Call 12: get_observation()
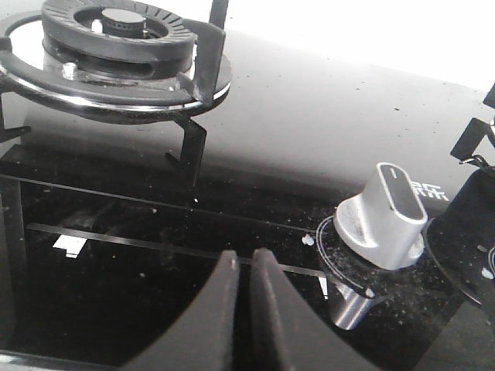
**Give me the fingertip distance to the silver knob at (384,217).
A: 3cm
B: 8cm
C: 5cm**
B

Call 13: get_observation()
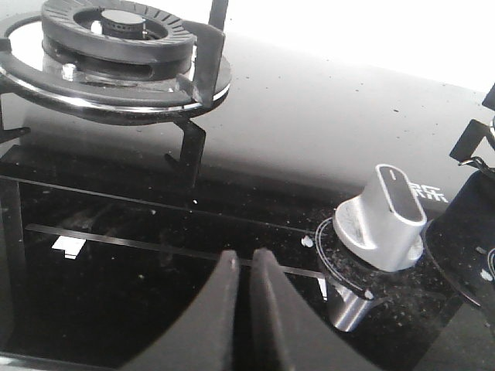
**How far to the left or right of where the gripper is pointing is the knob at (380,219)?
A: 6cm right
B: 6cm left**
A

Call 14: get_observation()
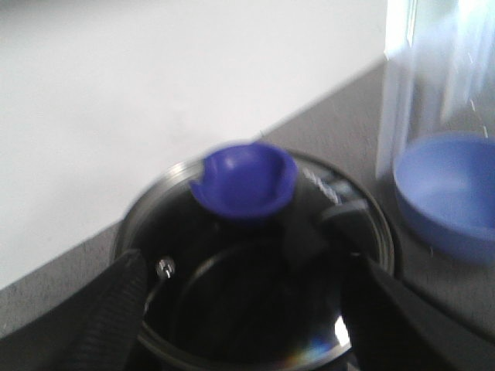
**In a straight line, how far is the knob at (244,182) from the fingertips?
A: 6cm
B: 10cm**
B

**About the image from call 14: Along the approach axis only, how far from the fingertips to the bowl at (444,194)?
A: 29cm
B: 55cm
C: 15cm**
A

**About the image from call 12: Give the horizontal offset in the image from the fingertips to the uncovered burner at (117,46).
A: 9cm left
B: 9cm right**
A

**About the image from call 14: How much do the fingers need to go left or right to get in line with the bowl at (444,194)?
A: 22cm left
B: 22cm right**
B

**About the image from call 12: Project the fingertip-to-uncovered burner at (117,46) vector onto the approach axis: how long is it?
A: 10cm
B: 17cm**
B

